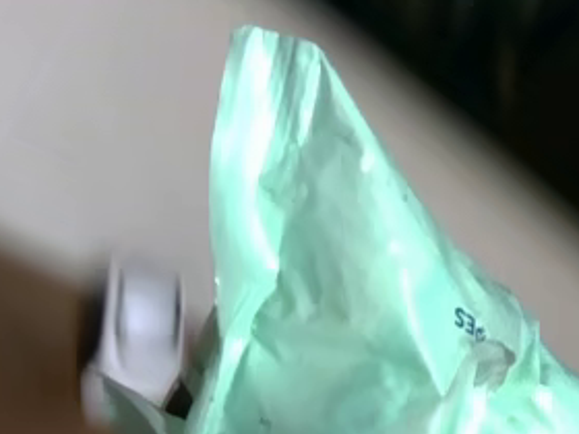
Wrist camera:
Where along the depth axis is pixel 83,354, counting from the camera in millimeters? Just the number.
692
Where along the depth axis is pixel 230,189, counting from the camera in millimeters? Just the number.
88
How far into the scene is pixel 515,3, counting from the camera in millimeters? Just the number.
684
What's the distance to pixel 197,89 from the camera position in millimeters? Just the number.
614
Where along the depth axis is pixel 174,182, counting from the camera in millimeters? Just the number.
683
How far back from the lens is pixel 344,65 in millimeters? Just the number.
614
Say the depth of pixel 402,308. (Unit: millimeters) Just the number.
80
